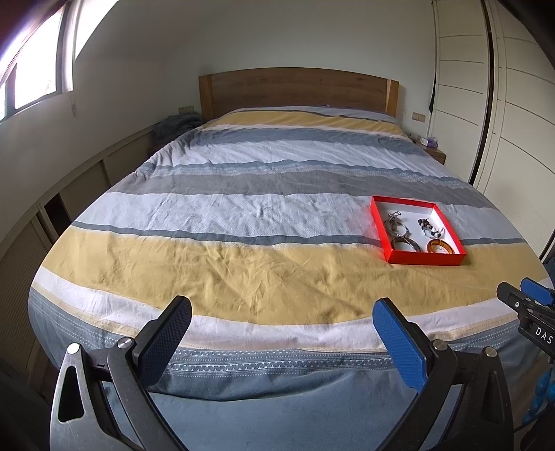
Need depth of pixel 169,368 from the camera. about 22 cm
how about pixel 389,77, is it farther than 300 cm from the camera no
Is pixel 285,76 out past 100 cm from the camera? yes
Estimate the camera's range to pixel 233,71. about 148 cm
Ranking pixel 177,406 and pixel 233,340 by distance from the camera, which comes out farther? pixel 233,340
